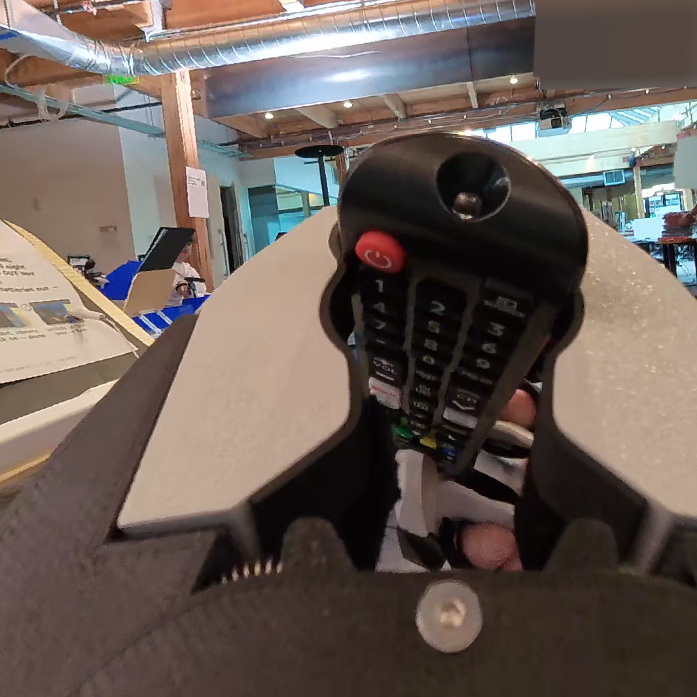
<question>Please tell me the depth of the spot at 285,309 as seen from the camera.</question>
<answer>9.6 centimetres</answer>
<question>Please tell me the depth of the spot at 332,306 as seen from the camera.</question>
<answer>9.9 centimetres</answer>
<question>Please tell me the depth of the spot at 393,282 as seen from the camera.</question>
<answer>10.5 centimetres</answer>
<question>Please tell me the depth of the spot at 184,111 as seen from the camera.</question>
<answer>459.1 centimetres</answer>
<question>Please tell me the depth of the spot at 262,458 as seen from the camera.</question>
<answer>7.4 centimetres</answer>
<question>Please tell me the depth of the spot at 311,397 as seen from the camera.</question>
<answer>8.0 centimetres</answer>
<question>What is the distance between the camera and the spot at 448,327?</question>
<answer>11.2 centimetres</answer>
